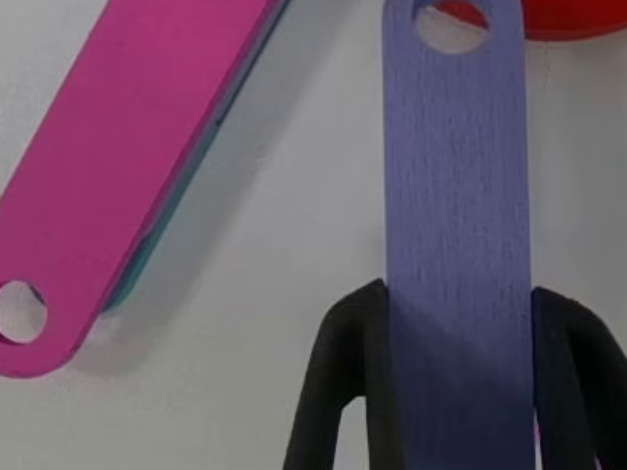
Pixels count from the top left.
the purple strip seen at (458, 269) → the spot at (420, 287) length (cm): 0.5
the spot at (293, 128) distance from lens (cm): 15.4
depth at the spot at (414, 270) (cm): 11.9
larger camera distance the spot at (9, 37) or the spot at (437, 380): spot at (9, 37)
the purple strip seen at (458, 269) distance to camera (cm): 11.9
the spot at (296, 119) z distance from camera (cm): 15.4
